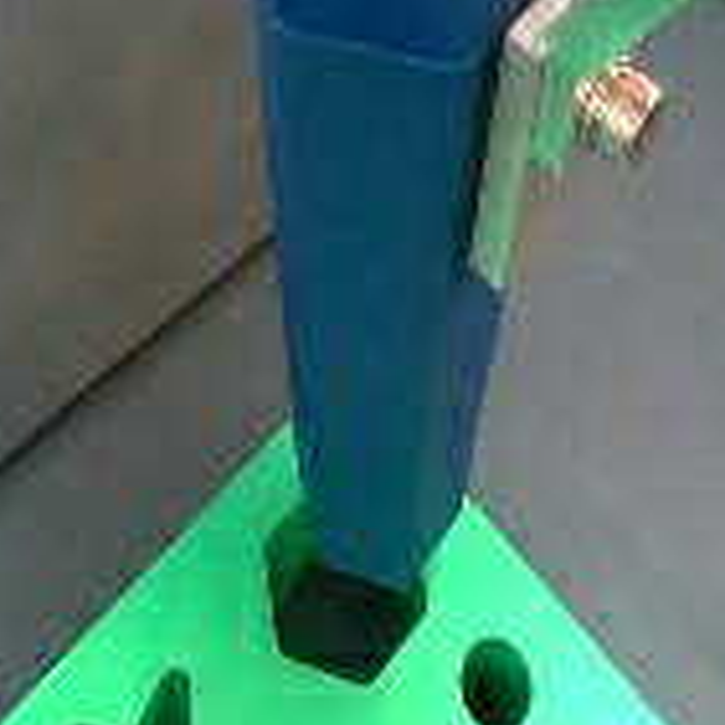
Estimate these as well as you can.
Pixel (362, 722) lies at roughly 23.8 centimetres from the camera.
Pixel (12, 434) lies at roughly 31.2 centimetres from the camera.
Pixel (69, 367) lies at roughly 32.2 centimetres from the camera.
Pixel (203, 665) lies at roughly 24.2 centimetres from the camera.
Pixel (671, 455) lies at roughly 33.5 centimetres from the camera.
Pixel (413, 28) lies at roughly 11.1 centimetres from the camera.
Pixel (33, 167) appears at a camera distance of 30.7 centimetres.
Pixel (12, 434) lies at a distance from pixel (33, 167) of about 7.9 centimetres.
